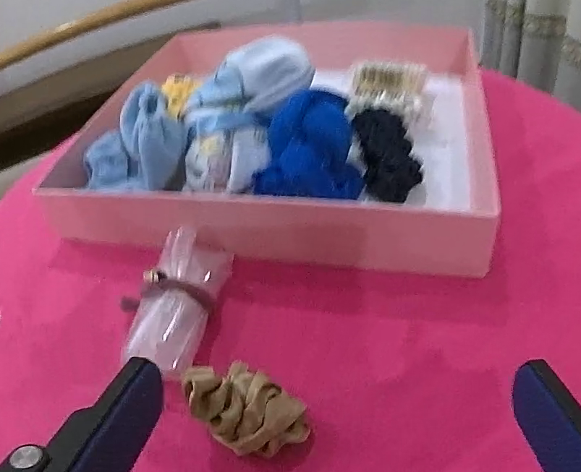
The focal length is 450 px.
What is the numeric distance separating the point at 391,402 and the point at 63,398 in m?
0.171

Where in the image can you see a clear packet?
(178, 303)

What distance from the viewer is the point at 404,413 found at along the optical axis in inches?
7.15

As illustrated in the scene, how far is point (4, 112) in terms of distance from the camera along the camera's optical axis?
130.3 centimetres

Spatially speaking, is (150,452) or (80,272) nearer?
(150,452)

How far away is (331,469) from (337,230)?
11.5cm

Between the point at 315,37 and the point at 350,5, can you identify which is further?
the point at 350,5

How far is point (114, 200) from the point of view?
0.251 m

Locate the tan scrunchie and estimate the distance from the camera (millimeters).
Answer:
[247,409], 168 millimeters

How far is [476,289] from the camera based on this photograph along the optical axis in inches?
8.65

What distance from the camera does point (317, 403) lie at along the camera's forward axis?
0.628ft

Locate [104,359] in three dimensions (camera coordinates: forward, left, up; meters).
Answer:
(0.223, 0.103, -0.066)

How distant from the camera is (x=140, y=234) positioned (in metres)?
0.270

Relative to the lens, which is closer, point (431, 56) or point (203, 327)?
point (203, 327)

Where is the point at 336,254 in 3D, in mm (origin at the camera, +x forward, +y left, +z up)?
(237, -25, -10)

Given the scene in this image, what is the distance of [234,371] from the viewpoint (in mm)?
183

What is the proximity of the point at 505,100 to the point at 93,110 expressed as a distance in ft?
4.188

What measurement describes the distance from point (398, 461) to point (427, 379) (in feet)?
0.136

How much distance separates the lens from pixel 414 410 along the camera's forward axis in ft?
0.595

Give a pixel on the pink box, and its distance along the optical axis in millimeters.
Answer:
(283, 238), 239 millimeters
